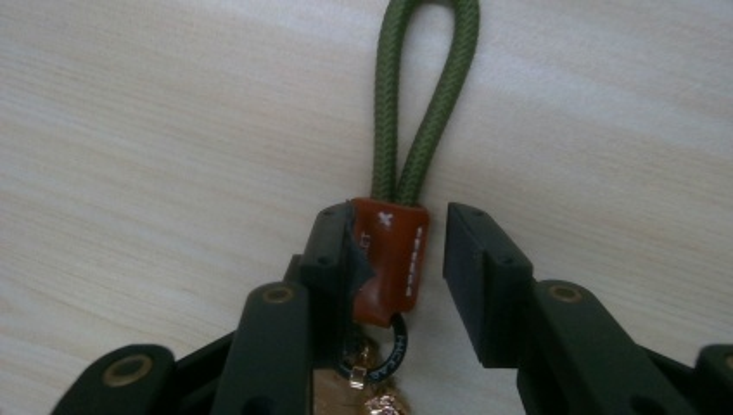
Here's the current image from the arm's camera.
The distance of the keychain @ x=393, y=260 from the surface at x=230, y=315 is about 6.7cm.
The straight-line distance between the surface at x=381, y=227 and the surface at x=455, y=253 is 2.1cm.
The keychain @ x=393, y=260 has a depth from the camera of 10.8cm.
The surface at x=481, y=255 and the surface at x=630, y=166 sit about 6.5cm from each other.
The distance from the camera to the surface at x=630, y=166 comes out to 10.8cm.
